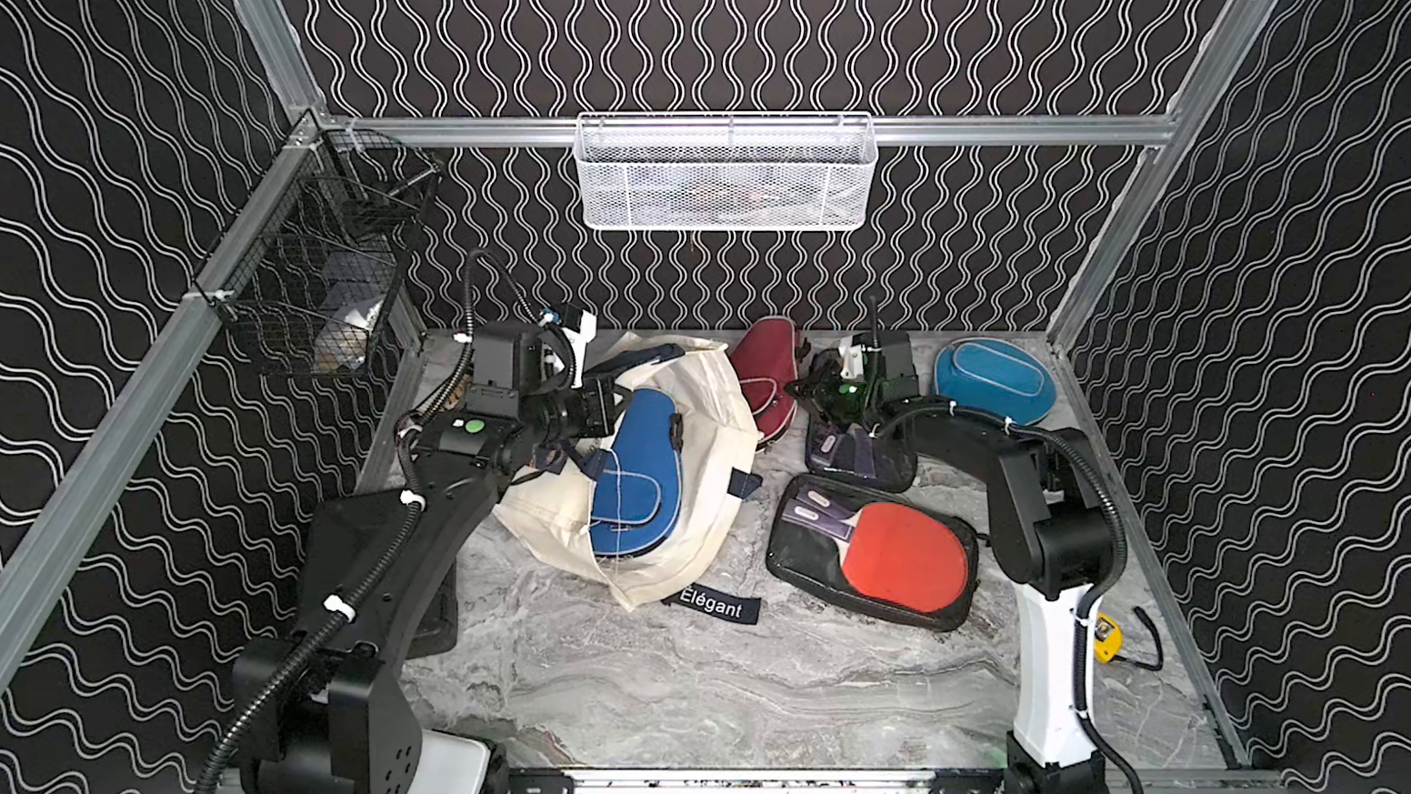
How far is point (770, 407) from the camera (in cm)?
99.5
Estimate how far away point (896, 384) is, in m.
0.852
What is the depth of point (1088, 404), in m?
1.195
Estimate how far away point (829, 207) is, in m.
0.913
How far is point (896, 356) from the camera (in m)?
0.845
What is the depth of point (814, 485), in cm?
102.0
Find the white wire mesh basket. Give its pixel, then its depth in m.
(723, 171), 1.298 m
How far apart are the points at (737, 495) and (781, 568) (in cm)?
11.5
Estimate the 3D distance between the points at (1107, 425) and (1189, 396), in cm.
21.2
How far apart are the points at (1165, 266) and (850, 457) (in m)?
0.537
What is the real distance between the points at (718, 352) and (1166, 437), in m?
0.668
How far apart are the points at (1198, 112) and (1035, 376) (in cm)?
42.1
